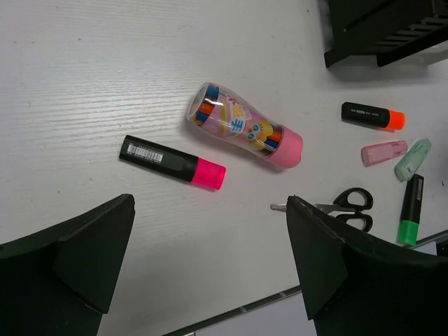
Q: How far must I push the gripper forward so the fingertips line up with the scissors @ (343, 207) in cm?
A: 10.9 cm
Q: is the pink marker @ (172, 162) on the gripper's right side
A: No
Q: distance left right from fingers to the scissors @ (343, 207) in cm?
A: 16.7 cm right
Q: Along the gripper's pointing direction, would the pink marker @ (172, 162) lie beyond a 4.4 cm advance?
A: Yes
